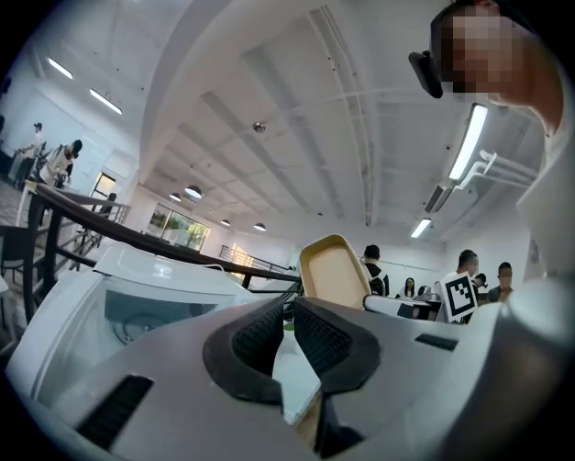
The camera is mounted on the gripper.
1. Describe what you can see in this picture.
A wide-angle view past black gripper fingers shows a tan tray-like object, a white appliance-like box with a clear panel, and several people in a large room with a white ceiling.
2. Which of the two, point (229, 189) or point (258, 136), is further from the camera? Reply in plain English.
That would be point (229, 189).
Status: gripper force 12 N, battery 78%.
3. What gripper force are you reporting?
My gripper force is 12 N.
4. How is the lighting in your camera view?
Bright, with ceiling lights on
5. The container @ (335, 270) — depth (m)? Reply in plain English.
The camera is 0.29 m from the container @ (335, 270).
